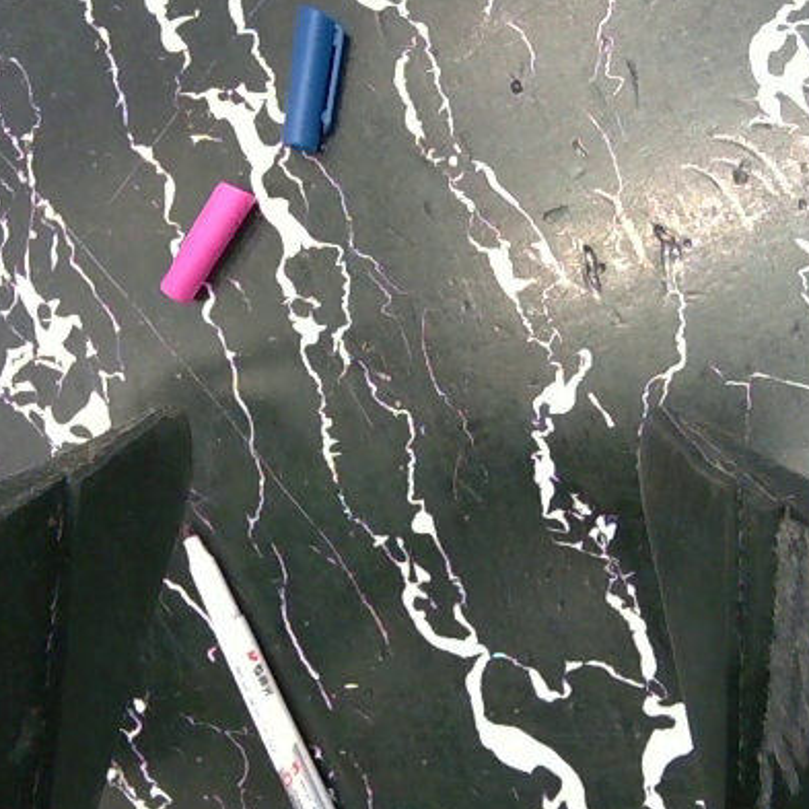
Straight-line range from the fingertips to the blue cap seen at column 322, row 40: 14.2 centimeters.
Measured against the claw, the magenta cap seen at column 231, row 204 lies left.
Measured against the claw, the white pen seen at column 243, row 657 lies left.
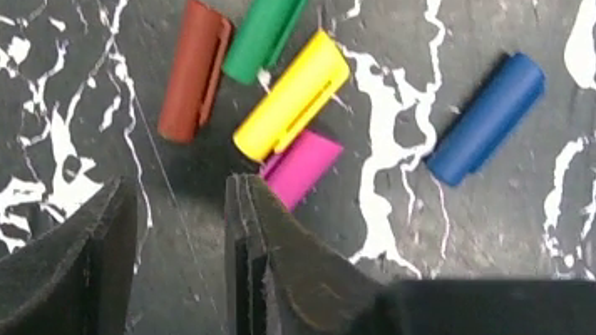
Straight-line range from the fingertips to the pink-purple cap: 5.6 centimeters.
